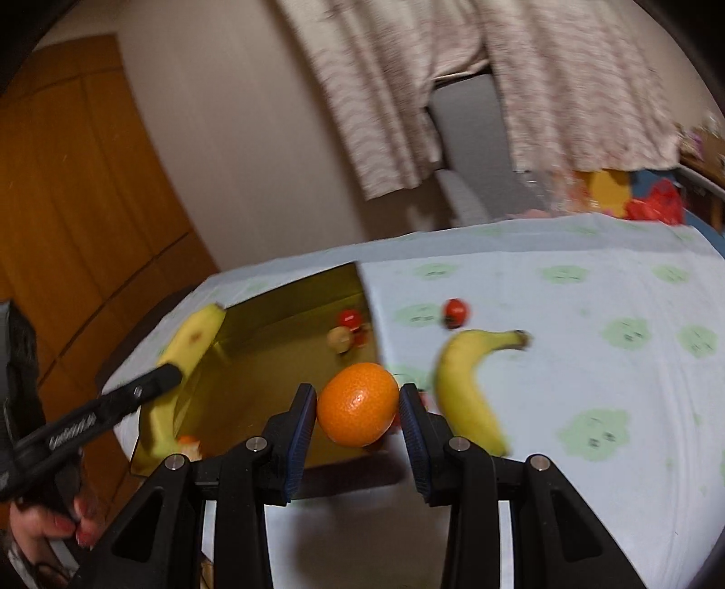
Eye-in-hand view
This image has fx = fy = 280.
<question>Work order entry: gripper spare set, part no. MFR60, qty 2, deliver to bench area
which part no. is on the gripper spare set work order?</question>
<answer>MFR60</answer>
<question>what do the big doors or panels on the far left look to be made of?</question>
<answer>They look like brown wood.</answer>
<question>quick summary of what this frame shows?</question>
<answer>A black gripper holds an orange fruit above a cloth-covered table with a banana, small red fruits and an open box of fruit, while another gripper at the left holds a banana.</answer>
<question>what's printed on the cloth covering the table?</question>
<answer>green blobs with little faces</answer>
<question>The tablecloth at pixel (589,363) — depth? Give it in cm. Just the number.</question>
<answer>18</answer>
